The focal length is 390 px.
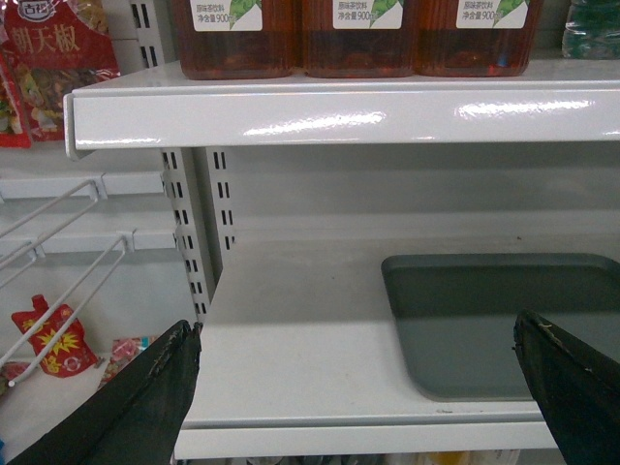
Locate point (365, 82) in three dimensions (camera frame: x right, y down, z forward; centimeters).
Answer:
(2.7, -9.0, 22.2)

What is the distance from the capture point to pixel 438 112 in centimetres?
21.7

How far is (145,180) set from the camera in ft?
1.919

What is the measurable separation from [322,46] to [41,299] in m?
0.653

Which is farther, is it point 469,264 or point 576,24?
point 469,264

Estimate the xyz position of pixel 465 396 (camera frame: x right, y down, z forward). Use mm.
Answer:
(142, 152, 374)

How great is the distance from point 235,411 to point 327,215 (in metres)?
0.352

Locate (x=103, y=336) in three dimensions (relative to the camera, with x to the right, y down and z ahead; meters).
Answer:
(-0.414, 0.187, 0.749)

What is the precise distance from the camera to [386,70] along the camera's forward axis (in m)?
0.245

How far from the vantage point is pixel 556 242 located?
64.5cm

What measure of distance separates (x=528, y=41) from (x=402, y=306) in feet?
1.088

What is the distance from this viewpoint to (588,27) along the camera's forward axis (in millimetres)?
350

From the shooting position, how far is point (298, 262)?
0.608m

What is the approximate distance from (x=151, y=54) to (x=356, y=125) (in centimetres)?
43.8

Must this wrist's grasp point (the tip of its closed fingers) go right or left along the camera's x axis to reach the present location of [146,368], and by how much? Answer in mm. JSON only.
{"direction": "left", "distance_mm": 43}

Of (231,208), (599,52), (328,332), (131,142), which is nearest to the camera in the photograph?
(131,142)

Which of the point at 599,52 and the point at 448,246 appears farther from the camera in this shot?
the point at 448,246

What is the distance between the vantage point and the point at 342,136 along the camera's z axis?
222 mm

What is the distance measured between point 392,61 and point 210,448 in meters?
0.361

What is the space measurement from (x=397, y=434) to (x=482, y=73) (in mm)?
310

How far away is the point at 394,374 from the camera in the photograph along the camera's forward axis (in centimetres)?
40.9

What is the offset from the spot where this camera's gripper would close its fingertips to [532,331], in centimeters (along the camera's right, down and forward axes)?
(4.2, -0.1, -0.8)

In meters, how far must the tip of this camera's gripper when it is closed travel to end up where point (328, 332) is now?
0.379

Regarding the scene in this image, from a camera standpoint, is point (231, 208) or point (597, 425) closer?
point (597, 425)

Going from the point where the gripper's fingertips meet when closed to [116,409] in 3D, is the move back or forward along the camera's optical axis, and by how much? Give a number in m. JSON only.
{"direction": "back", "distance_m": 0.032}

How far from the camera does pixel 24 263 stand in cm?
64.9

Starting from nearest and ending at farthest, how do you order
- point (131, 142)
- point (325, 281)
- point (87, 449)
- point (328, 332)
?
point (87, 449) < point (131, 142) < point (328, 332) < point (325, 281)
